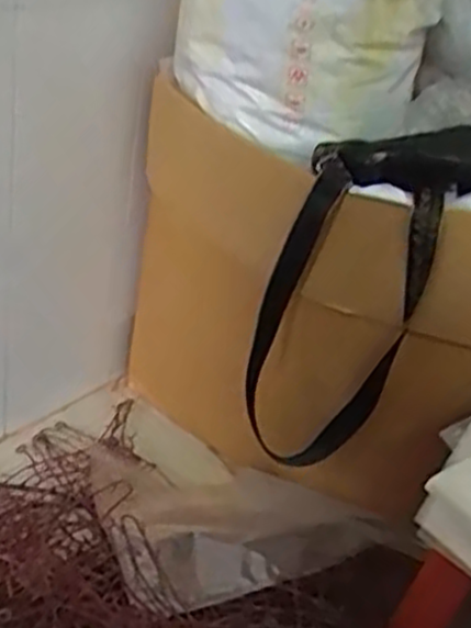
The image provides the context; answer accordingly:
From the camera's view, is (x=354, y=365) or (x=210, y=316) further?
(x=210, y=316)

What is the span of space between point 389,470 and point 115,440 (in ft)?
1.759

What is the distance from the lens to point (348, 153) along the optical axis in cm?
105.3

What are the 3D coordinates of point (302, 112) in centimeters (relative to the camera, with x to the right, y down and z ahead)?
(8.8, -26.5, 110.2)

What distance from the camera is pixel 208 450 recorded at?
154.5 cm

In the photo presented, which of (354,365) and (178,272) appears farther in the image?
(178,272)

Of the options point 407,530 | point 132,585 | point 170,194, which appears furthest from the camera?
point 170,194

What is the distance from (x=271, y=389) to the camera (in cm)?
121.0

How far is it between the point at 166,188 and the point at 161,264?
0.488 ft

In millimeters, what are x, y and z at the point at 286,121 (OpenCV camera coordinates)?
(68, -258, 1125)

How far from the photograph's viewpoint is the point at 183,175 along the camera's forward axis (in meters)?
1.297

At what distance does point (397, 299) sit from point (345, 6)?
366 millimetres

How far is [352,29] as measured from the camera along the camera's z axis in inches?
43.23

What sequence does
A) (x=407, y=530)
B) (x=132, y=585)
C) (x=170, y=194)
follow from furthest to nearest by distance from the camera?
(x=170, y=194), (x=407, y=530), (x=132, y=585)

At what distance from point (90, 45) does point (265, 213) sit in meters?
0.385

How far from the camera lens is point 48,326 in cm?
144.4

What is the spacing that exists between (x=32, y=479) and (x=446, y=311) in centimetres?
75.0

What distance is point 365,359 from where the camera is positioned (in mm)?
1139

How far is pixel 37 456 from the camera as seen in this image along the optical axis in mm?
1475

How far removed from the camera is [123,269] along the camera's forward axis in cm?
143.4

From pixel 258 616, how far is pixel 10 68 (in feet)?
2.868

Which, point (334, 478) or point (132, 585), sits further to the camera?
point (334, 478)

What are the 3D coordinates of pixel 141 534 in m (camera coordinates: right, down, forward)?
(-0.128, 0.297, 1.152)
